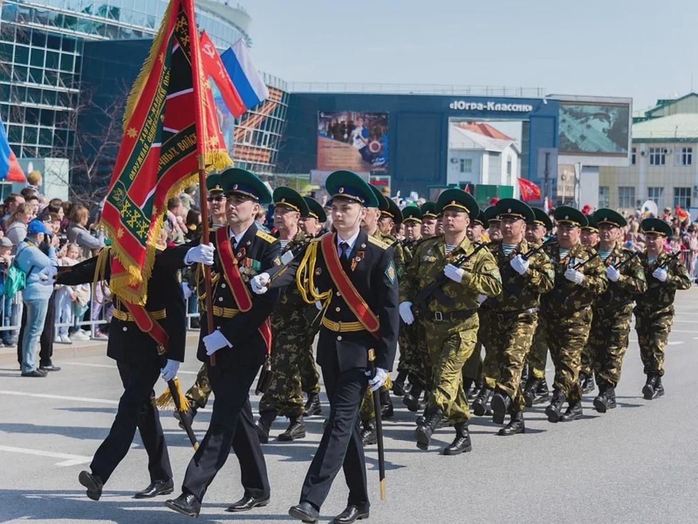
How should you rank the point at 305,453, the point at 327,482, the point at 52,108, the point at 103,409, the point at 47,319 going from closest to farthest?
the point at 327,482
the point at 305,453
the point at 103,409
the point at 47,319
the point at 52,108

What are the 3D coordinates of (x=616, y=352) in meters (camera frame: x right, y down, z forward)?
(2.75, 0.93, 11.74)

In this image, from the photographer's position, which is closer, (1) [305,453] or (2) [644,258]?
(1) [305,453]

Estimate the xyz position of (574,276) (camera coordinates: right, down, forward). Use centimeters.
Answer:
(209, 13, 1062)

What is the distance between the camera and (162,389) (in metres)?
12.2

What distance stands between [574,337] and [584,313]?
286mm

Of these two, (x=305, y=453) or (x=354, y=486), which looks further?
(x=305, y=453)

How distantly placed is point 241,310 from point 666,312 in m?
6.86

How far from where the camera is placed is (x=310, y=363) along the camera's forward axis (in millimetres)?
10406

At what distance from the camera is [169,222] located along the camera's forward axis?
52.9ft

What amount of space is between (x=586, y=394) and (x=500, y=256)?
313 centimetres

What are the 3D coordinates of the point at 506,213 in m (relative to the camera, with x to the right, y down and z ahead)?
(1.43, -0.44, 10.38)

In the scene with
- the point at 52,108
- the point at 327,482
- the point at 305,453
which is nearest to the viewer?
the point at 327,482

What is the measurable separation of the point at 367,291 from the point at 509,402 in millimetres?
3448

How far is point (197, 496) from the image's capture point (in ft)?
21.3

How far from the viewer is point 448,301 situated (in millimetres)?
9203

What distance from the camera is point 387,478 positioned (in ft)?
26.8

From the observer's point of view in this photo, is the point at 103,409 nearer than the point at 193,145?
No

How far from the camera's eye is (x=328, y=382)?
6973 millimetres

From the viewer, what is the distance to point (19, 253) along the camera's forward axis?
12859mm

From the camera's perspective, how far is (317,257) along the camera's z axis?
717cm

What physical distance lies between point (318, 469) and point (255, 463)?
2.32ft

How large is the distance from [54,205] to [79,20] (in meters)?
43.2
